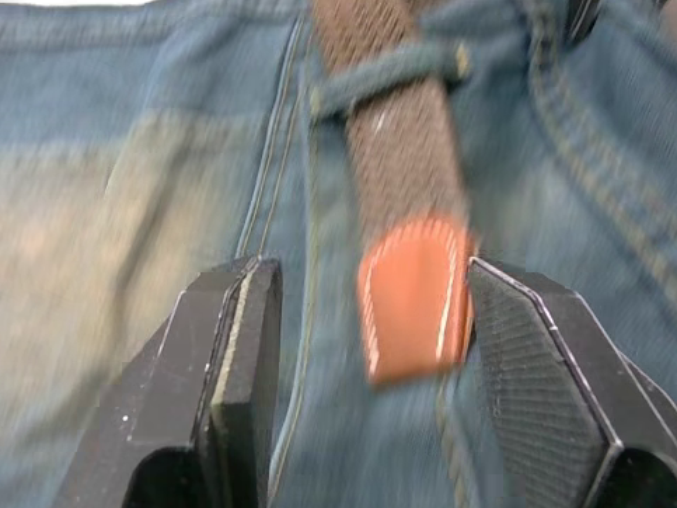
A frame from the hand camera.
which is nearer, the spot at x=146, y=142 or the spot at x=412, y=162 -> spot at x=412, y=162
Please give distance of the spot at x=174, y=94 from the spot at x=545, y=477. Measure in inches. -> 7.4
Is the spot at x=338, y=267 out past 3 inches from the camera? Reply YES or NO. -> YES
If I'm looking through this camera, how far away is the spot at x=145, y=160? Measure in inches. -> 7.6
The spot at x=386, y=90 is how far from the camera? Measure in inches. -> 6.6
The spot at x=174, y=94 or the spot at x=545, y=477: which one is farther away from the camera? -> spot at x=174, y=94
